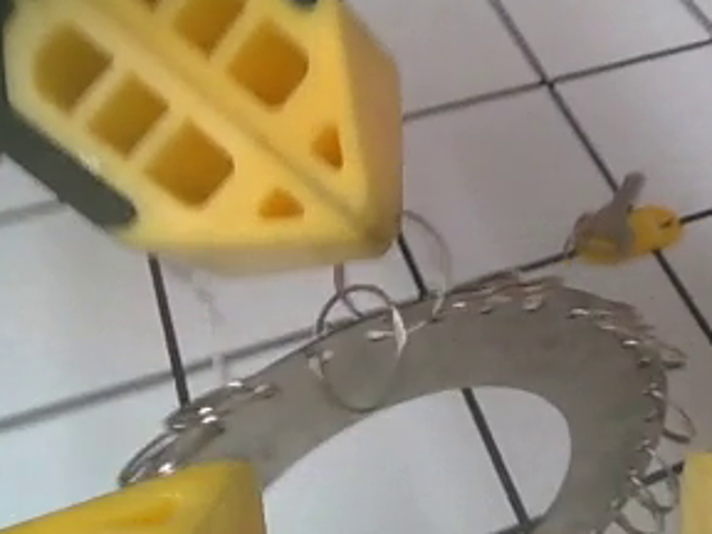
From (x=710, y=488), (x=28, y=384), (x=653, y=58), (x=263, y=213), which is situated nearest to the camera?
(x=710, y=488)

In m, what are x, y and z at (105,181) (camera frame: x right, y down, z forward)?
(-0.037, -0.013, 0.148)

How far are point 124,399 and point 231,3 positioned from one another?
0.255 m

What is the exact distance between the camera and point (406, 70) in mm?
479

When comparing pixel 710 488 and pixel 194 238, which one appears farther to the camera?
pixel 194 238

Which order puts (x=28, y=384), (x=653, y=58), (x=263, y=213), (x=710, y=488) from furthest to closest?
(x=653, y=58) → (x=28, y=384) → (x=263, y=213) → (x=710, y=488)

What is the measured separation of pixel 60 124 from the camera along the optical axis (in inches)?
5.81

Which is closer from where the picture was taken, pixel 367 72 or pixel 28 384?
pixel 367 72

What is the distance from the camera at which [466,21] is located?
49.9 cm

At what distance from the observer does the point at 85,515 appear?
3.29 inches

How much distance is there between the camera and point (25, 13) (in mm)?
147

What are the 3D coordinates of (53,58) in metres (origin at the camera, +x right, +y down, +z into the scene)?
(-0.045, -0.032, 0.148)

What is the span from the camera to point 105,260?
0.417m

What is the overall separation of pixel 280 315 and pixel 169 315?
0.144 feet

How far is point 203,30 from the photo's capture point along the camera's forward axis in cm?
14.8

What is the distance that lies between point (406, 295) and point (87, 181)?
260 millimetres

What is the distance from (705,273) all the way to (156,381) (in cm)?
22.4

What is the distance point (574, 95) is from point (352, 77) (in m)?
0.341

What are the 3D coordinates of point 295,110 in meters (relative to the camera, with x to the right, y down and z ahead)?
(-0.009, -0.023, 0.145)

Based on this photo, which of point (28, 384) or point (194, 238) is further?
point (28, 384)

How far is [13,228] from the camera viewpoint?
16.88 inches

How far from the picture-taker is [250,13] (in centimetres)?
14.5
